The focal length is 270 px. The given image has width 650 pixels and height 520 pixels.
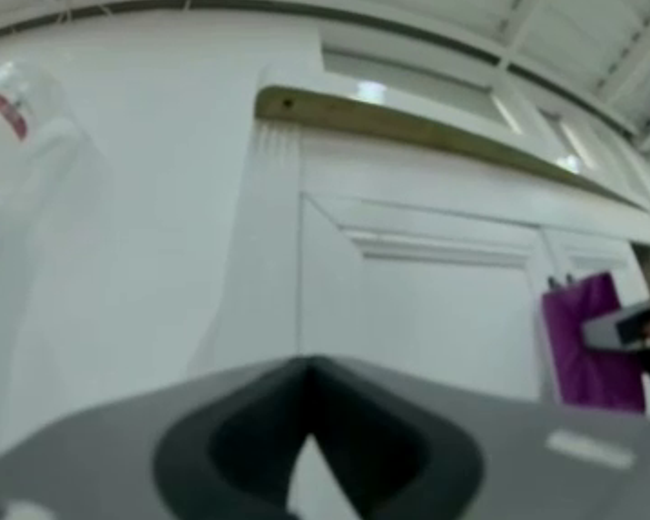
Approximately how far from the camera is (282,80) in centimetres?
22.2

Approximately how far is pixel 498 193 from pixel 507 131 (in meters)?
0.105

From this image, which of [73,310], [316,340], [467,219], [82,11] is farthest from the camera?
[82,11]

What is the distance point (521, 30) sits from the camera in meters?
1.507

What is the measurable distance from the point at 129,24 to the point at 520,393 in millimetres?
2374

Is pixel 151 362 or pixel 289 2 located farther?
pixel 289 2

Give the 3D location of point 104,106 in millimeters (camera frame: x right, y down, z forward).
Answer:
(-915, -616, 815)

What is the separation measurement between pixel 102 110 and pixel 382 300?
4.220ft

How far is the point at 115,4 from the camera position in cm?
112.5

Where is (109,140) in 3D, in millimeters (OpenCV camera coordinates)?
(-776, -412, 755)

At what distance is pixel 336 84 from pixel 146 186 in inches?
29.26

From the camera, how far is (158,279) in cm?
62.4

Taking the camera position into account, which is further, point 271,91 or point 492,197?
point 492,197

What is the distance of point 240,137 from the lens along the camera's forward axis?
34.88 inches

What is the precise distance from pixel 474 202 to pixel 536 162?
0.535ft

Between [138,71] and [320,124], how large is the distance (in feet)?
4.409

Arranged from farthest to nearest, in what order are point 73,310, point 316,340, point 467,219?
point 73,310 > point 467,219 > point 316,340

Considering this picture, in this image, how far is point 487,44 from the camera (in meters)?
1.657

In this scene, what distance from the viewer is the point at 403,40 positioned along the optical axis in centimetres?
161.6

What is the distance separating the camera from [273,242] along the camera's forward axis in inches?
7.72

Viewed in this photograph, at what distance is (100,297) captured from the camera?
0.564 metres

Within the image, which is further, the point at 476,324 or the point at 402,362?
the point at 476,324

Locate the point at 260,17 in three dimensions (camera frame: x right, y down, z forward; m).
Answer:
(-0.425, -1.662, 1.413)
